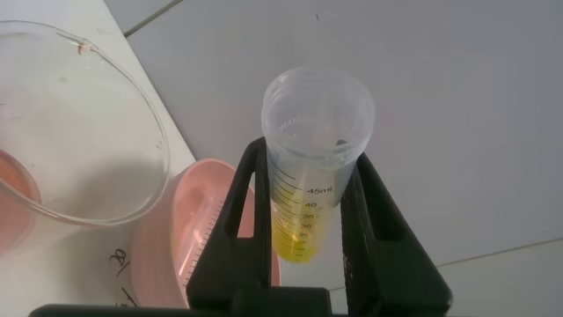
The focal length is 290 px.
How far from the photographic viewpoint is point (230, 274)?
7.0 cm

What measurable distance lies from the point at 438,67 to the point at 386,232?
0.828 ft

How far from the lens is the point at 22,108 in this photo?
0.185 meters

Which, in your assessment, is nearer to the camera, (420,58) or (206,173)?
(206,173)

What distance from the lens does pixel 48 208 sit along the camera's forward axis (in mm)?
177

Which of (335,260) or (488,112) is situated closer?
(488,112)

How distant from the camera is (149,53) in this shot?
1.015 feet

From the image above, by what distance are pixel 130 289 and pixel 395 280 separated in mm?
210

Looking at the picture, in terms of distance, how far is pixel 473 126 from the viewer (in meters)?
0.287

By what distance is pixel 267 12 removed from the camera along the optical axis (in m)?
0.277

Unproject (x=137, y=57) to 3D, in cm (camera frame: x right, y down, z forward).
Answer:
(-15.6, -11.5, 31.3)

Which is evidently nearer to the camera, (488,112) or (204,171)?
(204,171)

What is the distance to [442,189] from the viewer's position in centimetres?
31.7

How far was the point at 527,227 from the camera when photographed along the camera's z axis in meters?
0.318

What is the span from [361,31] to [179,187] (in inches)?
8.57

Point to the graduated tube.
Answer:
(313, 176)

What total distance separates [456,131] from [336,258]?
207 millimetres

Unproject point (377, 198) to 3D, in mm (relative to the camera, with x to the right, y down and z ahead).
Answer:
(31, 12, 90)
